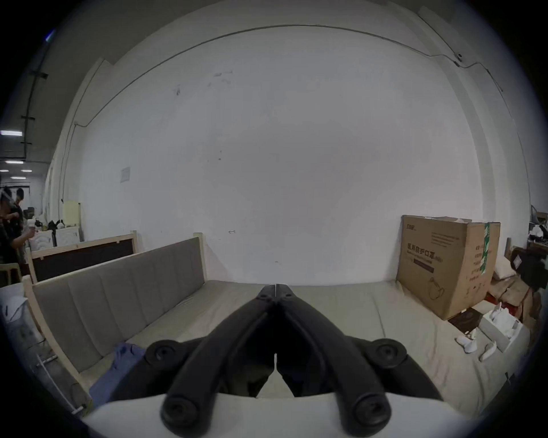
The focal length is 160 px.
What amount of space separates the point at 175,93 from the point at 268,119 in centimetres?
114.4

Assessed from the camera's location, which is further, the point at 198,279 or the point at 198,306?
the point at 198,279

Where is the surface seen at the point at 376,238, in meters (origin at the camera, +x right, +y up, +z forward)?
(0.719, -0.132, 0.993)

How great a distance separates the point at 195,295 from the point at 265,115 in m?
1.355

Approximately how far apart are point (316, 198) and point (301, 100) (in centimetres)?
75.6

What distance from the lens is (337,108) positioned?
95.9cm

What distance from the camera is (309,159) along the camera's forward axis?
3.354 feet

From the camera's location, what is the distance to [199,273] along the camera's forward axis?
1.077 meters

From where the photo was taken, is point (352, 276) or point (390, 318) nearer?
point (390, 318)

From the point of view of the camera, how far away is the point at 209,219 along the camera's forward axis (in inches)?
45.42

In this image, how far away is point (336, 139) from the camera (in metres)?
0.983

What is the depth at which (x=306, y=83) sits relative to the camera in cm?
97.1

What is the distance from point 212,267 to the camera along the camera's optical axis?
1181 mm

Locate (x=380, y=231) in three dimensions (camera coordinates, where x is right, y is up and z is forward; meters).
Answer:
(0.751, -0.080, 0.986)

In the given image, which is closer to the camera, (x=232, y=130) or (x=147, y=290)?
(x=147, y=290)

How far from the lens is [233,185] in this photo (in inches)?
43.70

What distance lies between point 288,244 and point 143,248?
1450 mm

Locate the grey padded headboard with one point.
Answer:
(119, 287)
